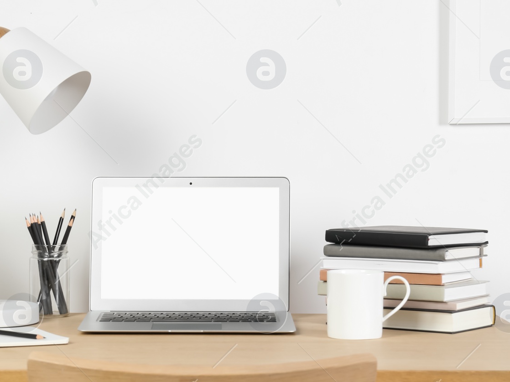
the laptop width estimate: 33 cm
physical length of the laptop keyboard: 29 cm
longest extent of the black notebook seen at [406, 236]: 26 cm
